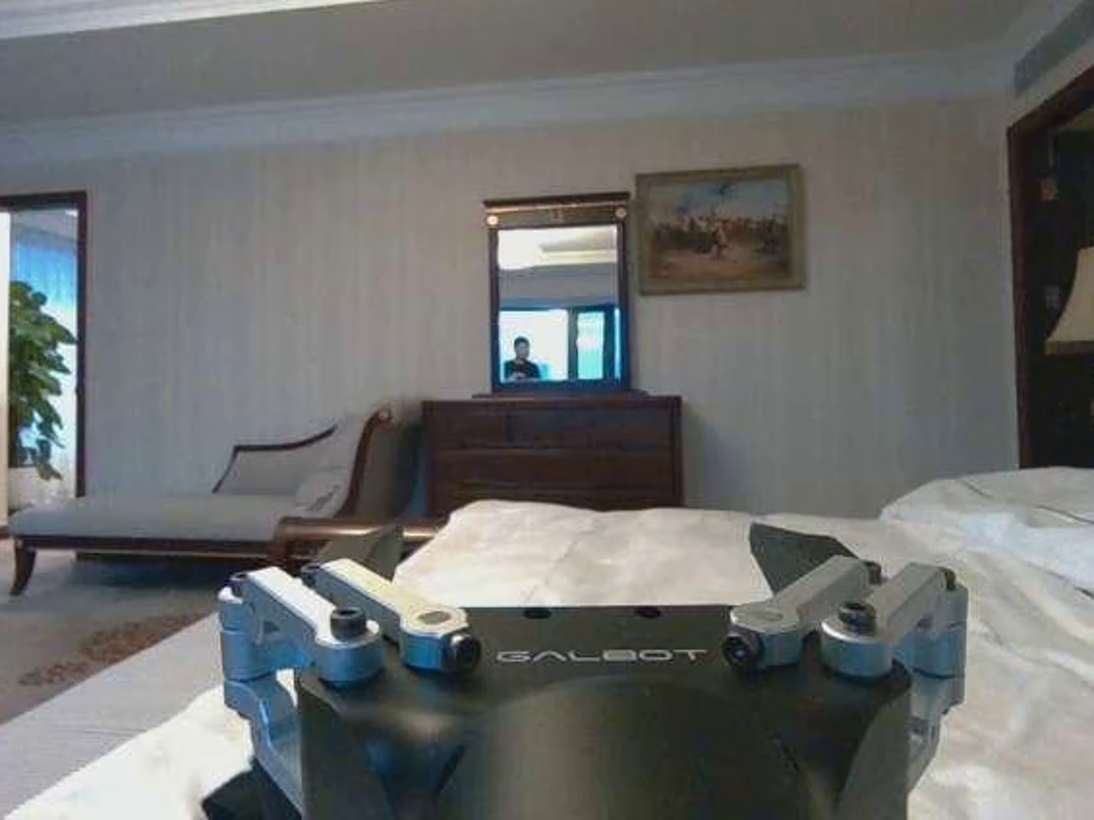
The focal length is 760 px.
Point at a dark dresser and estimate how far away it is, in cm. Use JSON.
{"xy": [592, 451], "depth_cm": 327.9}
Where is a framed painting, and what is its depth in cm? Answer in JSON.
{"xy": [716, 229], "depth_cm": 370.7}
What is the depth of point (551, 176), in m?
3.84
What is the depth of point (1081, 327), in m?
2.27
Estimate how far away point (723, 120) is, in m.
3.72
